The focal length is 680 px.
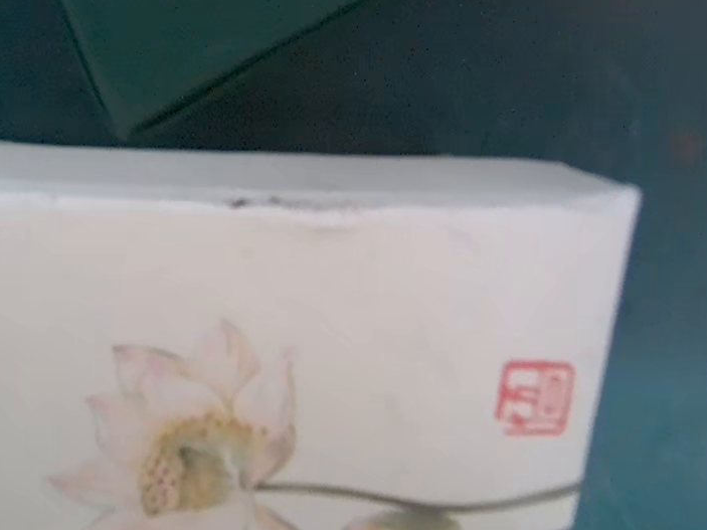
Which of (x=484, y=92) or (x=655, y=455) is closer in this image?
(x=484, y=92)

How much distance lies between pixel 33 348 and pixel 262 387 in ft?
0.081

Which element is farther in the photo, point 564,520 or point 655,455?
point 655,455

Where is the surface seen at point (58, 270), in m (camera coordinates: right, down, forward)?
(-0.030, 0.000, 0.064)

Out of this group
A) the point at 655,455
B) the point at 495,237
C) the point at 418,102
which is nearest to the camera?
the point at 495,237

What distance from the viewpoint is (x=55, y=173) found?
2.69 inches

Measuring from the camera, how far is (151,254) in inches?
2.61

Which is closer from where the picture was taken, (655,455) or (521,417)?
(521,417)

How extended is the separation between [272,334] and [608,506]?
108 millimetres

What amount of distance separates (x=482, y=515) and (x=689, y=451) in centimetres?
8.6

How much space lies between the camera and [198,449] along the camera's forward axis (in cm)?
7.2

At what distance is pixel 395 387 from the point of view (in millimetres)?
76

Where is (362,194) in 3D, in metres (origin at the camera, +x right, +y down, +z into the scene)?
(0.000, -0.007, 0.073)

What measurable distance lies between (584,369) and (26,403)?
6.0 centimetres

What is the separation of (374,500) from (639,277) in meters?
0.080

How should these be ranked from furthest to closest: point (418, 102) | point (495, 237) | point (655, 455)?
1. point (655, 455)
2. point (418, 102)
3. point (495, 237)

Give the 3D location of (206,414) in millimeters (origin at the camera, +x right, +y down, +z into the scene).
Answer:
(-16, 15, 71)

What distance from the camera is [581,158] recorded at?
0.429 ft

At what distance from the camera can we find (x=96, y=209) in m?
0.064

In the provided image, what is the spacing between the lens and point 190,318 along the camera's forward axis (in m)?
0.069

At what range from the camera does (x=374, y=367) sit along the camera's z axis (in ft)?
0.244

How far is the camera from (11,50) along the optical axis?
109 mm

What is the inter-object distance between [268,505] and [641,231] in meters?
0.090
